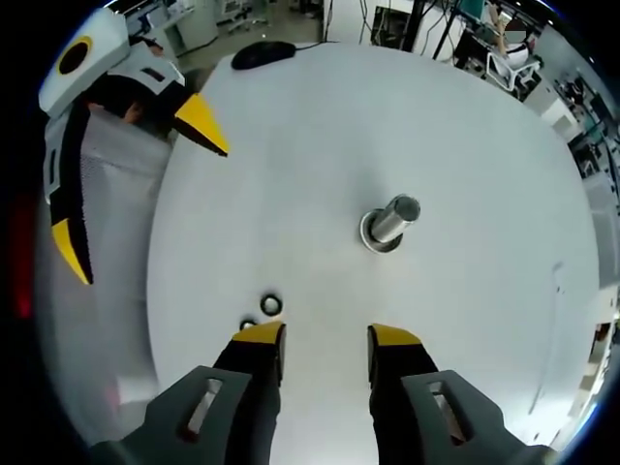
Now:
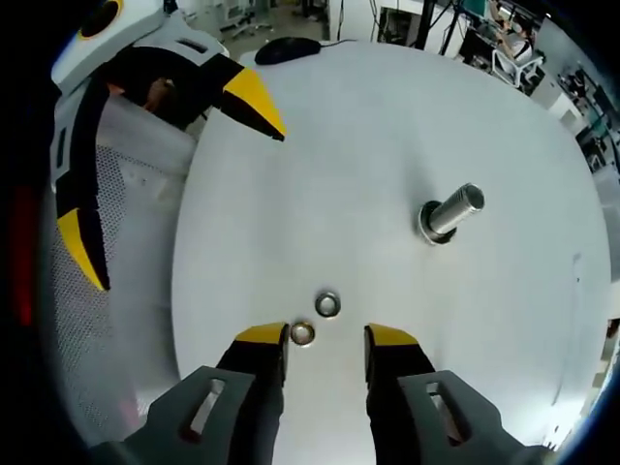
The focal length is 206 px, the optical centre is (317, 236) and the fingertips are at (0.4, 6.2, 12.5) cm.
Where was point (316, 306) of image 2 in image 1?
[261, 305]
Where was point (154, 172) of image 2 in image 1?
[133, 177]
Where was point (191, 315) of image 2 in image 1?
[163, 309]
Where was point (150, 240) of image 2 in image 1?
[129, 239]
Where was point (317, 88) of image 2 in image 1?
[284, 94]
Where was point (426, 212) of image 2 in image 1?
[368, 221]
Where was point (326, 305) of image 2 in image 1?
[270, 305]
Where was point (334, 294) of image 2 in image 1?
[278, 295]
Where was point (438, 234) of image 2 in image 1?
[380, 243]
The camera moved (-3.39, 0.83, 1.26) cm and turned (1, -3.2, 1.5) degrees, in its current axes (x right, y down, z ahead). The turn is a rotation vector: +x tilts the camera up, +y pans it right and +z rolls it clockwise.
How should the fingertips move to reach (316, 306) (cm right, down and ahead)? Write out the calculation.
Same point in image 1: (261, 305)
Lens distortion: too large to triangulate
Depth ≈ 14.6 cm
Right of the camera = (x - centre x) × depth / focal length = (316 - 317) × 14.6 / 206 = -0.1 cm
Down from the camera = (y - centre y) × depth / focal length = (306 - 236) × 14.6 / 206 = 5.0 cm
From the fingertips = (right, down, depth) - fingertips = (-0.1, 5.0, 14.6) - (0.4, 6.2, 12.5) = (-0.5, -1.2, 2.1) cm
If I closed now, would that point be between the fingertips? no
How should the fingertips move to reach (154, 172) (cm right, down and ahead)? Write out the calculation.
Same point in image 1: (133, 177)
Lens distortion: too large to triangulate
Depth ≈ 16.5 cm
Right of the camera ≈ -17.9 cm
Down from the camera ≈ -7.0 cm
From the fingertips = (right, down, depth) - fingertips = (-17.9, -7.0, 16.5) - (0.4, 6.2, 12.5) = (-18.3, -13.2, 4.0) cm
If I closed now, would that point be between the fingertips? no
